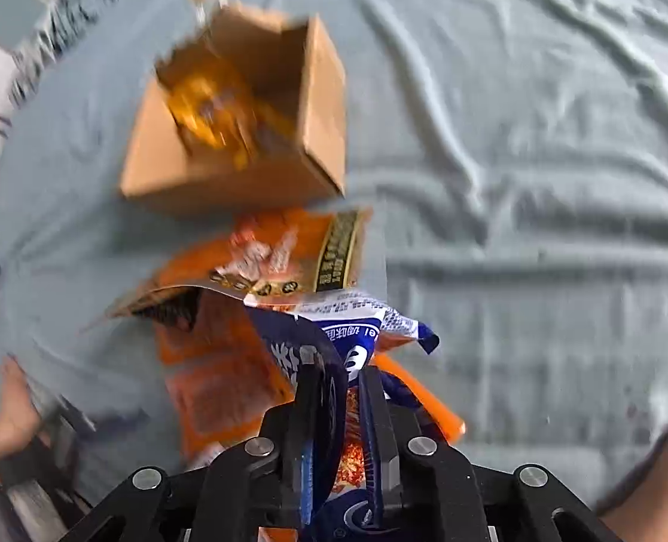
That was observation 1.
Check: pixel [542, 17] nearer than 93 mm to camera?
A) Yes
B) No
B) No
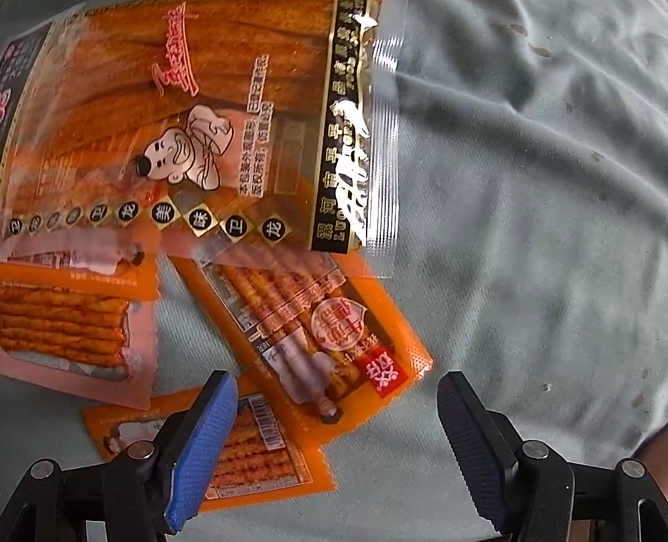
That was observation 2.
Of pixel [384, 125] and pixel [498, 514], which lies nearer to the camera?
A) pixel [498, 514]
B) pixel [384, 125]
A) pixel [498, 514]
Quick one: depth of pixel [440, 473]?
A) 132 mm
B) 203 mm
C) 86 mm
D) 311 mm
B) 203 mm
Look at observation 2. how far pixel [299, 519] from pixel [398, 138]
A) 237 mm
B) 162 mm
A) 237 mm
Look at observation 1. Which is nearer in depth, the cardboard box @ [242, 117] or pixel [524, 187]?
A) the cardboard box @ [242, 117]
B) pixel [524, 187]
B) pixel [524, 187]
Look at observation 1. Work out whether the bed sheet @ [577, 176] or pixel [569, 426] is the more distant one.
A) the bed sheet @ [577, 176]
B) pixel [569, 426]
A) the bed sheet @ [577, 176]
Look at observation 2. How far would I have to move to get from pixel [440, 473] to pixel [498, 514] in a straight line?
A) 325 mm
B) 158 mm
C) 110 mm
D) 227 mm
B) 158 mm
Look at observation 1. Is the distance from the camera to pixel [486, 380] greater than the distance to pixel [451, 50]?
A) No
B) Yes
A) No
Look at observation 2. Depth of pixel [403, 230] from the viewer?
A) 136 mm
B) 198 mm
B) 198 mm
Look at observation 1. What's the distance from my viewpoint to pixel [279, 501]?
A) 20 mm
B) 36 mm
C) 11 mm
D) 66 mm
D) 66 mm
